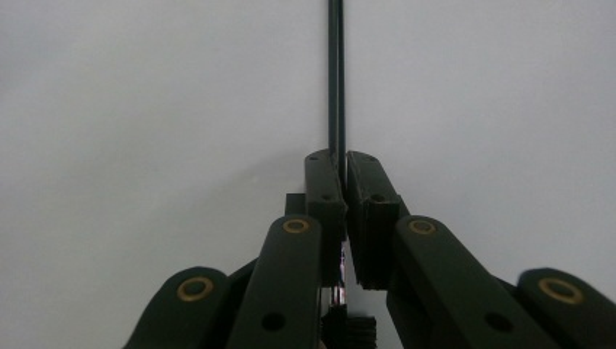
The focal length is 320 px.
- Determine whether pixel <509, 154> is positioned at a distance of less than 300 mm from the camera.
- yep
- Quick one: depth of pixel <82, 290>?
- About 104 mm.
- What depth would a depth sensor at the camera report for pixel <74, 274>?
- I'd say 105 mm.
- Distance of pixel <164, 131> from the lens?
- It's roughly 114 mm from the lens.
- does pixel <257, 31> sit further than 60 mm away from the lens
- yep
- What distance is pixel <198, 32> from the camera at?
- 120 mm or so.
- how far away is pixel <60, 237> from the camera in this shot
- Depth: 106 mm.
